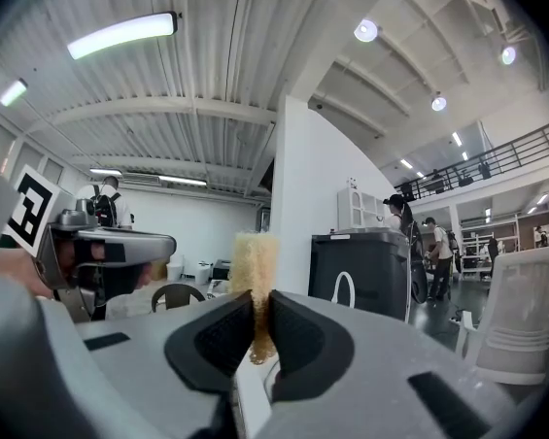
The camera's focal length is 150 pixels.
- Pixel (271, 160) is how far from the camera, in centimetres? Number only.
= 245.0
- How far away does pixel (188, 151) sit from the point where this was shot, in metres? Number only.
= 2.524
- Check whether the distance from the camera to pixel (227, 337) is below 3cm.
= No
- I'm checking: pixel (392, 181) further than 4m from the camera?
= Yes
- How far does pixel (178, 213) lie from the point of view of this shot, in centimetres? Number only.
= 408.9
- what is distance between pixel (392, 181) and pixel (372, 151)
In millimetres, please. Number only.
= 1422
